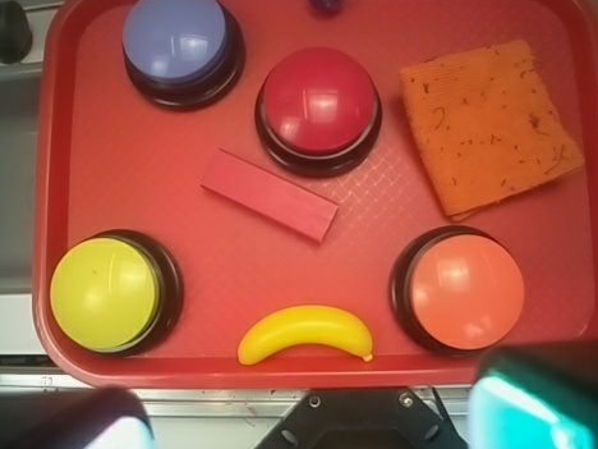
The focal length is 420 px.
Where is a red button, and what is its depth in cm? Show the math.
Pixel: (317, 106)
Endpoints: (277, 64), (356, 143)
Apparent size = sqrt((356 - 277)^2 + (143 - 64)^2) = 112 px
Physical size: about 7.4 cm
Depth = focal length * physical size / apparent size = 420 * 7.4 / 112 = 27.8 cm
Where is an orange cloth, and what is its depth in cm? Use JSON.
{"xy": [491, 123], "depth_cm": 28.6}
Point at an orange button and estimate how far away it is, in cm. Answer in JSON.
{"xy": [463, 291], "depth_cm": 26.4}
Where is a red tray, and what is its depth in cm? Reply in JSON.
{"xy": [70, 105], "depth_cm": 30.3}
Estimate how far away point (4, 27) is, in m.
0.285
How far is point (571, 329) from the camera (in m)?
0.297
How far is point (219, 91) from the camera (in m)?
0.299
